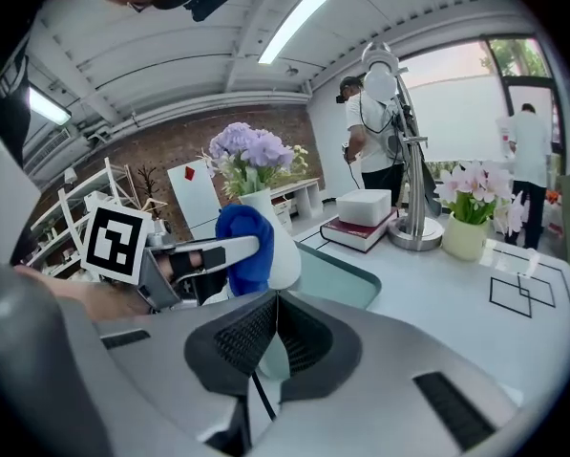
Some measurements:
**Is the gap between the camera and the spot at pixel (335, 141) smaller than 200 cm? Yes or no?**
No.

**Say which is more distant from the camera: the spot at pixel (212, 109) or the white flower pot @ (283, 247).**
Farther: the spot at pixel (212, 109)

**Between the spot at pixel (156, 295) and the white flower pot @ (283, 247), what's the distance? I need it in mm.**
Close to 211 mm.

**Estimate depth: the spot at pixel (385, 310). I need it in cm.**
Its depth is about 19.4 cm.

